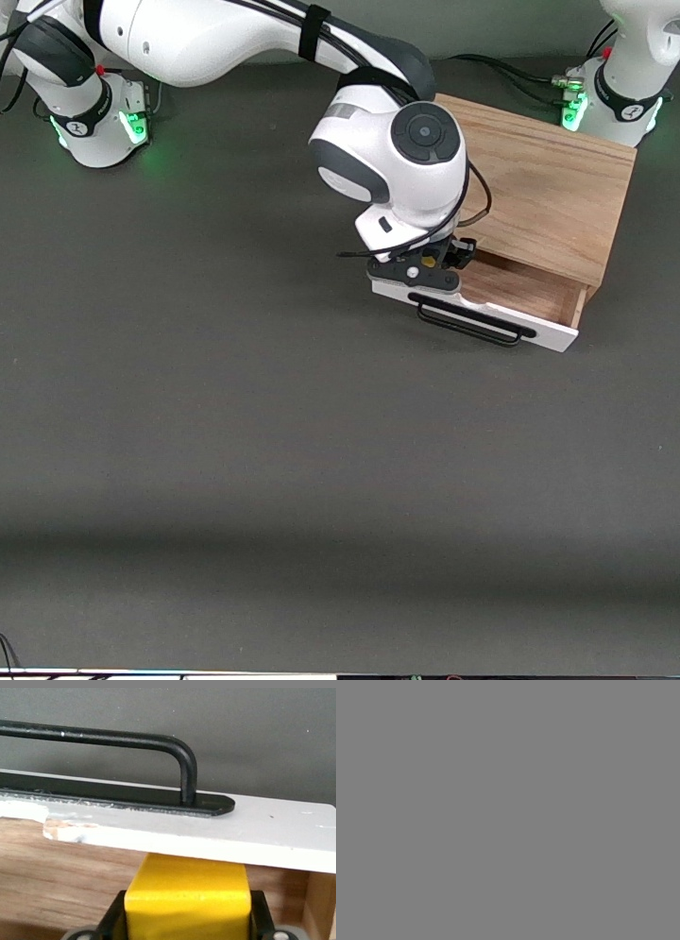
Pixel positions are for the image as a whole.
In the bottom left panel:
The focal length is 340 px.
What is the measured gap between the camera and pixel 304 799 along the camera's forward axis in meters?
0.305

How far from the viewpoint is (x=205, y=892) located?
0.440 feet

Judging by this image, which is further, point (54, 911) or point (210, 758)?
point (210, 758)

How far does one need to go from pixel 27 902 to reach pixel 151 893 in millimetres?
127

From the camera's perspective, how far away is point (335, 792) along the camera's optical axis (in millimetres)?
299

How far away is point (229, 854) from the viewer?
13.9 cm

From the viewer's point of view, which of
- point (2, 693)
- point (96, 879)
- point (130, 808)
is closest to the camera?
point (130, 808)

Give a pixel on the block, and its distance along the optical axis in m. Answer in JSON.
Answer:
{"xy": [186, 936], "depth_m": 0.138}

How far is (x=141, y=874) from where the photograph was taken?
0.149 m

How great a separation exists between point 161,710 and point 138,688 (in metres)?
0.027

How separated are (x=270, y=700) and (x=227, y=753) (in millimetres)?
59

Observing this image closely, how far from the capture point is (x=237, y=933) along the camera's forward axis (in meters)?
0.135

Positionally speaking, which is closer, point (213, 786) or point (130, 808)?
point (130, 808)

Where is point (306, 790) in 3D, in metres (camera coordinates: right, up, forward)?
(0.128, 0.021, 0.303)

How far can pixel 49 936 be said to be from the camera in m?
0.232

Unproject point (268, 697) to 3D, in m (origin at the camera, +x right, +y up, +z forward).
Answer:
(0.087, 0.101, 0.283)

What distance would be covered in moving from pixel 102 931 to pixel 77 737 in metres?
0.091

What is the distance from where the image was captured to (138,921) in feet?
0.450
